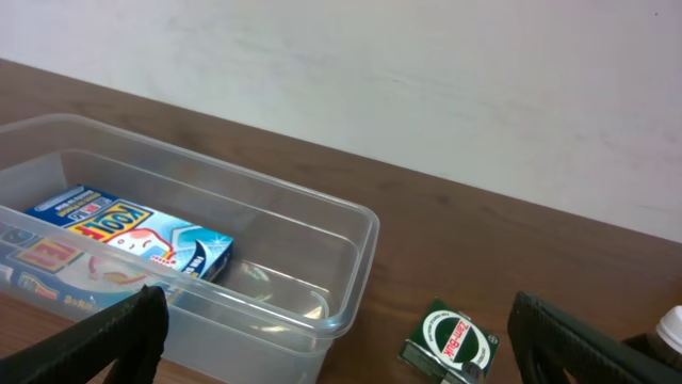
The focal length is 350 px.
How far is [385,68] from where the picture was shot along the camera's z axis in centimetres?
54.4

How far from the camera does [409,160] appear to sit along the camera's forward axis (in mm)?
608

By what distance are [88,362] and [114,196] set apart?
299mm

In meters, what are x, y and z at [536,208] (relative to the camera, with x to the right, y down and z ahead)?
(0.333, 0.030, 0.576)

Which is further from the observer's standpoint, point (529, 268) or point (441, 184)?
point (441, 184)

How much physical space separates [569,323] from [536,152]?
57.5 centimetres

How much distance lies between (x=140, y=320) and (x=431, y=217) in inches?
16.94

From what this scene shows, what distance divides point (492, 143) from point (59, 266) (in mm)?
574

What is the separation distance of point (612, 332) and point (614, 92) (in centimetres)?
35.6

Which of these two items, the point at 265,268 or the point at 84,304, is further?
the point at 265,268

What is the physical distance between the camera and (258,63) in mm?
574

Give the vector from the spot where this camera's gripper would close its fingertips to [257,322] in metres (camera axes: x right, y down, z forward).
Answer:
(-0.044, 0.038, 0.096)

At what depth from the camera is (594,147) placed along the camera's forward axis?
549 mm

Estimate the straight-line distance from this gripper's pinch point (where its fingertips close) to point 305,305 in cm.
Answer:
21.9

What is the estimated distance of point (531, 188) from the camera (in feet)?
1.95

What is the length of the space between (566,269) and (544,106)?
0.828 feet

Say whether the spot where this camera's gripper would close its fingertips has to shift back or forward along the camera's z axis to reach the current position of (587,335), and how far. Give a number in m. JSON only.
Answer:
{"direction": "back", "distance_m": 0.028}

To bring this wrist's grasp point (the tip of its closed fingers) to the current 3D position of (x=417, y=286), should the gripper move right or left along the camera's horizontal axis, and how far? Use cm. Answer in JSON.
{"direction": "right", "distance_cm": 8.1}

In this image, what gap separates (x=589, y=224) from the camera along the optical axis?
568 millimetres

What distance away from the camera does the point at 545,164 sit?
574 mm

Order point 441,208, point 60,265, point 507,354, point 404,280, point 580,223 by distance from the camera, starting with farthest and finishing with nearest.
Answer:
1. point 580,223
2. point 441,208
3. point 404,280
4. point 507,354
5. point 60,265

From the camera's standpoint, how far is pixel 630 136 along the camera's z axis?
0.53 metres

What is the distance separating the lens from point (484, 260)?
415 millimetres

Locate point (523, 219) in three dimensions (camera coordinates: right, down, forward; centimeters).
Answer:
(28.7, 4.4, 53.2)

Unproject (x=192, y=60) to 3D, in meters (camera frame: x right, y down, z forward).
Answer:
(-0.251, -0.225, 0.593)

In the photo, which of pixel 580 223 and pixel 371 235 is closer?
pixel 371 235

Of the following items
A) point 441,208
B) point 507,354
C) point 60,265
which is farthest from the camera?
point 441,208
